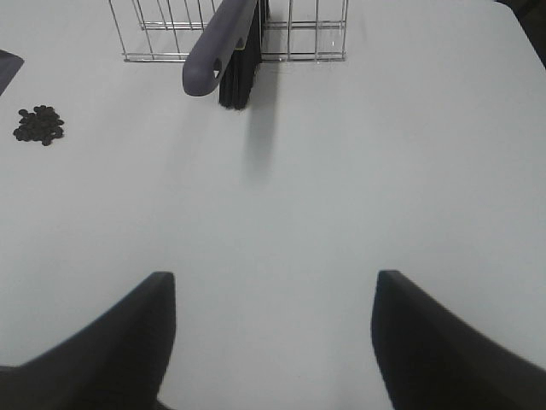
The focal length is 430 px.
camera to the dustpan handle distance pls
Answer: Around 37.3 cm.
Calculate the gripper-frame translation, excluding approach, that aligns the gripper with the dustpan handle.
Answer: Left: 3.6 cm / up: 6.6 cm.
